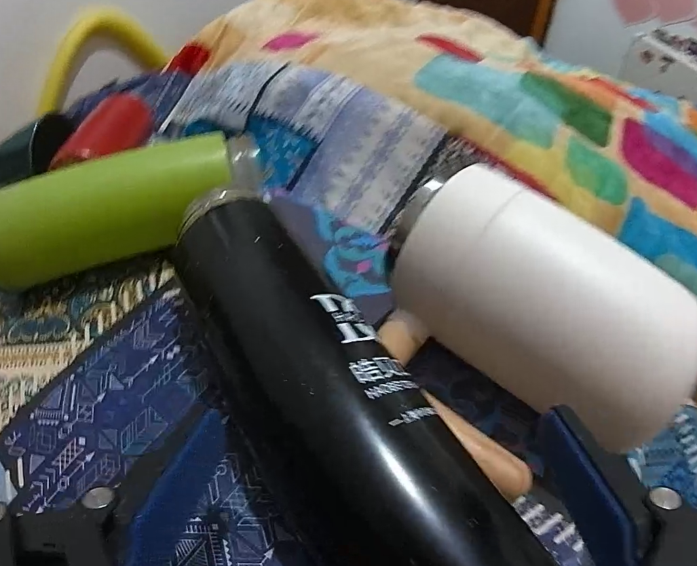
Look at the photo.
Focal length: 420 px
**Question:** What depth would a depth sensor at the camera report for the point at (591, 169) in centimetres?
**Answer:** about 42.3 centimetres

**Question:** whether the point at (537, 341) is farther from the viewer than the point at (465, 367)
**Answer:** no

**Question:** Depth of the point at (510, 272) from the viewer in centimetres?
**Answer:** about 15.1 centimetres

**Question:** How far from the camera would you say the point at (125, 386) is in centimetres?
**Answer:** about 18.0 centimetres

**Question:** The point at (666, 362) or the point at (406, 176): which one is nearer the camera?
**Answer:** the point at (666, 362)

